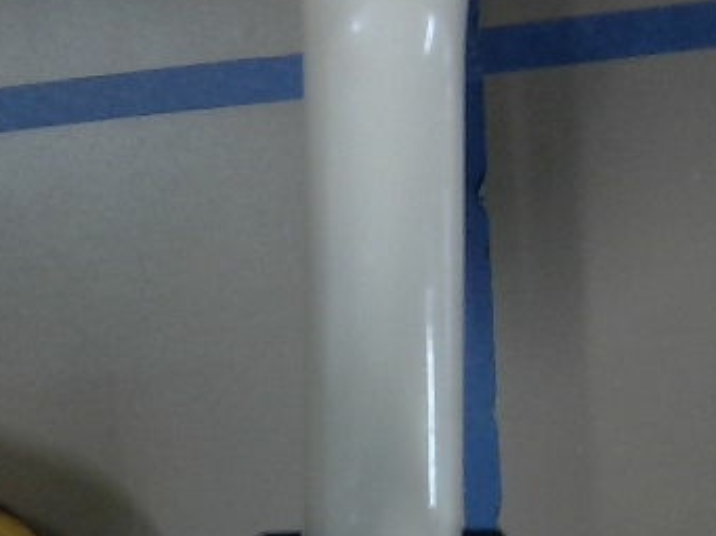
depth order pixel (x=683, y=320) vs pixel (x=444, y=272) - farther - Pixel (x=683, y=320).
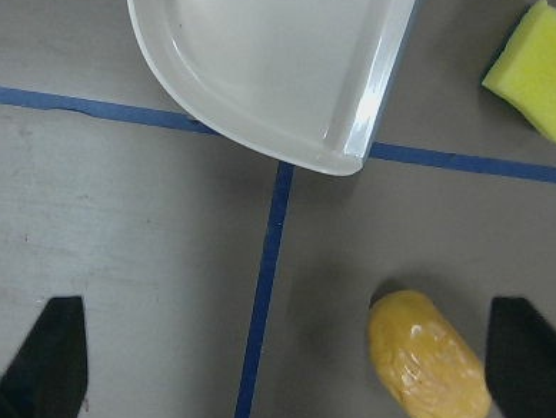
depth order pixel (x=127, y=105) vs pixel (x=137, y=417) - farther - Pixel (x=137, y=417).
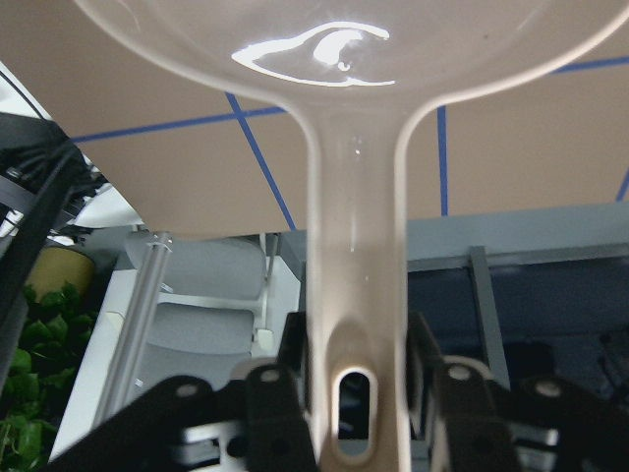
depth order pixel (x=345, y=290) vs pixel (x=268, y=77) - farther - Pixel (x=268, y=77).
